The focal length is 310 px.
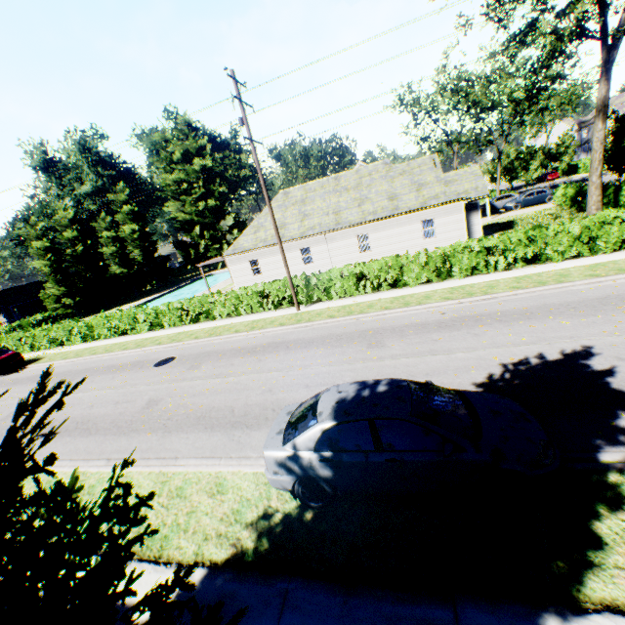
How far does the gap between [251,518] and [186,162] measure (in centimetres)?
5691

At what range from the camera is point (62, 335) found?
24609 millimetres

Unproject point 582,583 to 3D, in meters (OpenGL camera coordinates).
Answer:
(3.25, -3.26, -3.76)

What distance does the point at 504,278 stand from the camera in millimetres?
14352

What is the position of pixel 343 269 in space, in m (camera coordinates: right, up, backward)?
(1.77, 2.51, -18.03)

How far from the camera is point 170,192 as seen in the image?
2103 inches

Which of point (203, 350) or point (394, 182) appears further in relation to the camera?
point (394, 182)

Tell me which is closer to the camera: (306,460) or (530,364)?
(306,460)

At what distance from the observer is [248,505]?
6.04 metres

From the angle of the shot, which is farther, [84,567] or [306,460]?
[306,460]

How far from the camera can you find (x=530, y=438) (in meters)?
4.79

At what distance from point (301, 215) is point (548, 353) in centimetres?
2290

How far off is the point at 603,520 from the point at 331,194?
27.1m

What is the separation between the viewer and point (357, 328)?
527 inches

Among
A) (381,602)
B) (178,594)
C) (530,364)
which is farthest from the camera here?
(530,364)

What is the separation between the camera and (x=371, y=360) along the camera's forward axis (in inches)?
409

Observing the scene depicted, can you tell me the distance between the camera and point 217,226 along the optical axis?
174ft

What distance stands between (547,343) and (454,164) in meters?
54.3

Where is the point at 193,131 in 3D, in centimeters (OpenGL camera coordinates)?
(-1926, 2940, -5072)

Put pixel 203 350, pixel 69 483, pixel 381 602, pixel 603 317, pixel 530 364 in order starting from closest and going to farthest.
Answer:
pixel 69 483 → pixel 381 602 → pixel 530 364 → pixel 603 317 → pixel 203 350

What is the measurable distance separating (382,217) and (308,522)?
890 inches

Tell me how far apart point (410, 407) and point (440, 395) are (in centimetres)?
92

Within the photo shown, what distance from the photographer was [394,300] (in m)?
15.4
